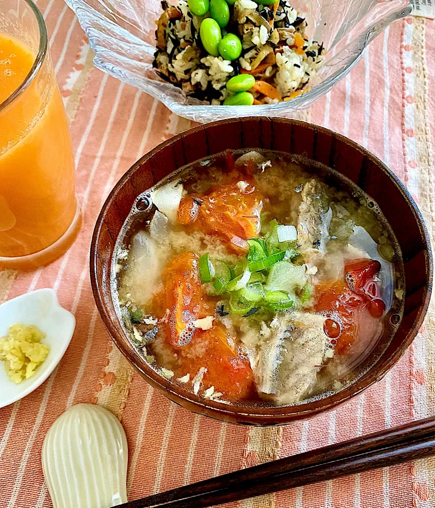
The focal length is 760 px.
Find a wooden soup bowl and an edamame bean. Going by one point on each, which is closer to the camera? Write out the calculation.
Wooden soup bowl: at (286, 142), depth ≈ 27.8 cm
Edamame bean: at (210, 35), depth ≈ 31.7 cm
Depths: 27.8 < 31.7
Closer: wooden soup bowl
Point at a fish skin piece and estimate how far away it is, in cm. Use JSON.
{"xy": [291, 358], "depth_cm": 25.7}
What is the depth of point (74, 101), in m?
0.355
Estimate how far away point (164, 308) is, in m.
0.268
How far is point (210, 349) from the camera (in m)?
0.255
